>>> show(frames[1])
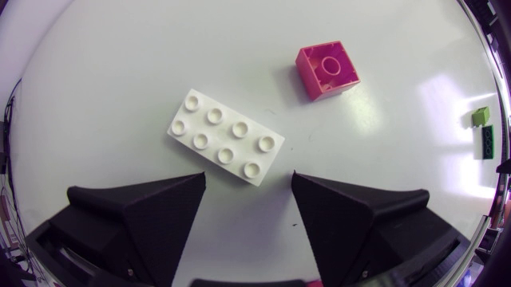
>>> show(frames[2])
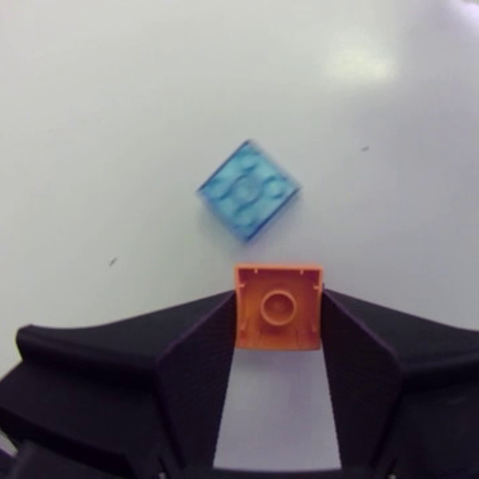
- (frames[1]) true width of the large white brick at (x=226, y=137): 31 millimetres
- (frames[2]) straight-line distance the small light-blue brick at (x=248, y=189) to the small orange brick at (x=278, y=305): 47 millimetres
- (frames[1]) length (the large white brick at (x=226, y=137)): 62 millimetres
